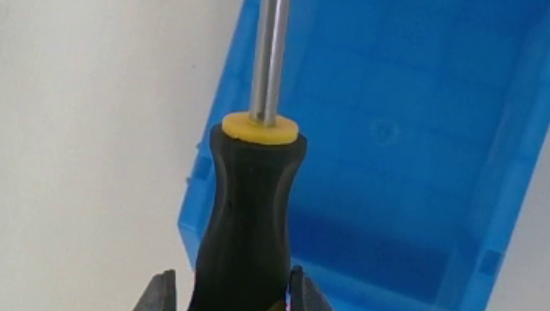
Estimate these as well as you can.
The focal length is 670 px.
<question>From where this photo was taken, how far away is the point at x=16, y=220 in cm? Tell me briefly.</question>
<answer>47.7 centimetres from the camera.</answer>
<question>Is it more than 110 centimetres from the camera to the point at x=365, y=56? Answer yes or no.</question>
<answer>No</answer>
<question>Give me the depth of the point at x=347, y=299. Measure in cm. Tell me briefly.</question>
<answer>Roughly 37.8 centimetres.</answer>
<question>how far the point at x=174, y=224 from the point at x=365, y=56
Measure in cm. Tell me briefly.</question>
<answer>I'd say 16.6 centimetres.</answer>
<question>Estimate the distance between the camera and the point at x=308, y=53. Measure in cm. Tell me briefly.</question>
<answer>The camera is 43.3 centimetres from the point at x=308, y=53.</answer>
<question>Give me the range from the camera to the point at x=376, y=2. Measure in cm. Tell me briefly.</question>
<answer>That's 42.5 centimetres.</answer>
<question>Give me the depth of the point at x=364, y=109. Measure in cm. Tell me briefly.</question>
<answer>Around 42.5 centimetres.</answer>
